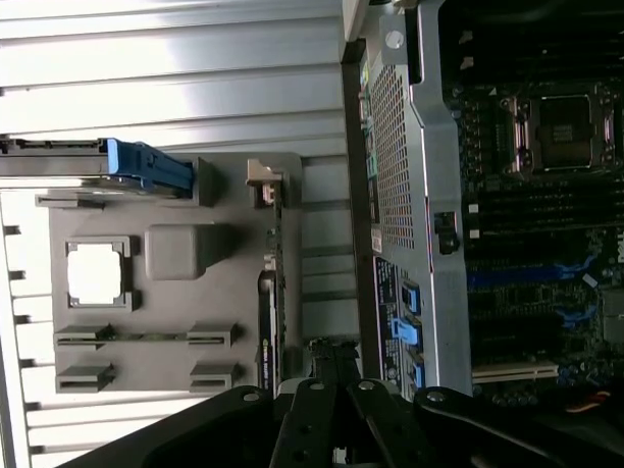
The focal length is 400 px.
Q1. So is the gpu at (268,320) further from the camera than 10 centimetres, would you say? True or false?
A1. True.

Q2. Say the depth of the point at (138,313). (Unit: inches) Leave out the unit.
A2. 14

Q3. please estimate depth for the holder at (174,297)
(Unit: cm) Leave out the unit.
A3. 35

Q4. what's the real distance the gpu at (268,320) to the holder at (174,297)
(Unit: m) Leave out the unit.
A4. 0.12

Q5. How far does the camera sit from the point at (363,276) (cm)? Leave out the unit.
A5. 34

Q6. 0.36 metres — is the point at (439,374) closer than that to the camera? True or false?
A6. True.

